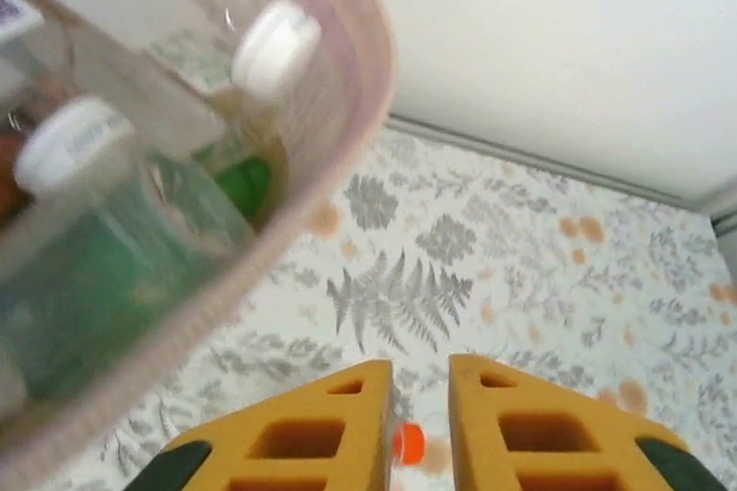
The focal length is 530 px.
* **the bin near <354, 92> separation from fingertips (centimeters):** 14
